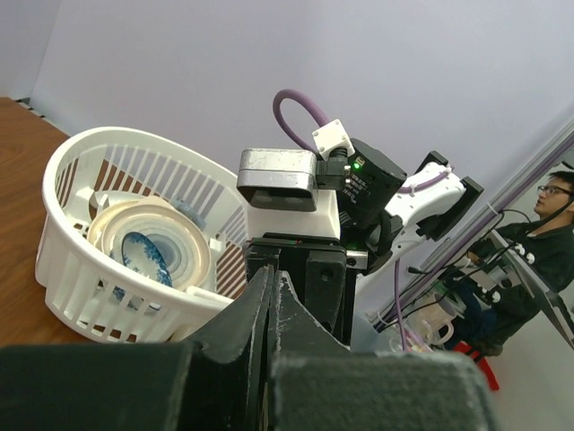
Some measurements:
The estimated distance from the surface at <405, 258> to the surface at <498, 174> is twenty-eight centimetres.
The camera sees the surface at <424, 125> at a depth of seventy-five centimetres.
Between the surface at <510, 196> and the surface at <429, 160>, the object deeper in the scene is the surface at <510, 196>.
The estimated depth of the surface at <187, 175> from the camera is seventy-six centimetres.
